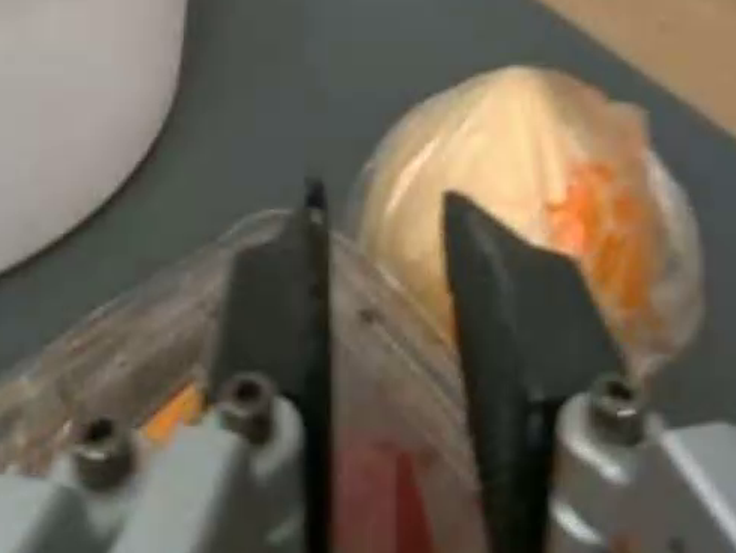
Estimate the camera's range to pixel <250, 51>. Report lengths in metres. 0.289 metres from the camera.
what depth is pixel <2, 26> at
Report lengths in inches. Looks like 6.8 inches.
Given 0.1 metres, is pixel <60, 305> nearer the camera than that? no
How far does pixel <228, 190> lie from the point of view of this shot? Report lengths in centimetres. Around 24.1 centimetres.
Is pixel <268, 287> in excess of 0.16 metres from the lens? no
